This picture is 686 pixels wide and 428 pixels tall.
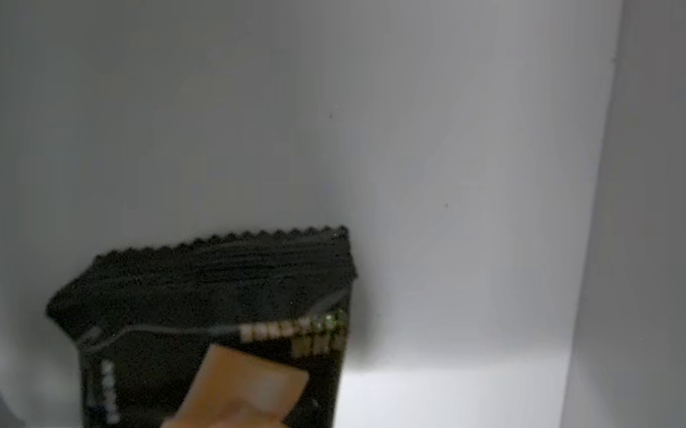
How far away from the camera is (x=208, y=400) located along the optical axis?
9.3cm

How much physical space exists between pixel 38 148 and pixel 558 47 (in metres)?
0.091

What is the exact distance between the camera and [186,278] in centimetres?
9.3

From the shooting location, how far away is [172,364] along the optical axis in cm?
9.0

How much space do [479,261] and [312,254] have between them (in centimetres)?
3.6

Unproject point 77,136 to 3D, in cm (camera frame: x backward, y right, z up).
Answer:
(-8.6, -4.3, 1.2)

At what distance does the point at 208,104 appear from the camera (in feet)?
0.301

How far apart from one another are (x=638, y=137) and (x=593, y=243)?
23 mm

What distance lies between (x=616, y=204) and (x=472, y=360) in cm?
3.9

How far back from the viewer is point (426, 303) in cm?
11.7

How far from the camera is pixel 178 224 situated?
0.096m

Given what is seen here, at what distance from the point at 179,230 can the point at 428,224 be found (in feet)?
0.153

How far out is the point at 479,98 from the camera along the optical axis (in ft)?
0.353

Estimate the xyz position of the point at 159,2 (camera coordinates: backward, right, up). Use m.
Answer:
(-0.085, -0.029, 0.031)

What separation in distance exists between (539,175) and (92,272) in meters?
0.084

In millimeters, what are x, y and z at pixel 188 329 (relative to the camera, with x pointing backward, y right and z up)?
(-90, -26, -18)

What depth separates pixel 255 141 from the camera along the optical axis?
9.6 centimetres

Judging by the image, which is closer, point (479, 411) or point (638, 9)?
point (638, 9)

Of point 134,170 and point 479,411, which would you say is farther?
point 479,411

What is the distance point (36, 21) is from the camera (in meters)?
0.079

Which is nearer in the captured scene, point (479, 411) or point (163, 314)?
point (163, 314)
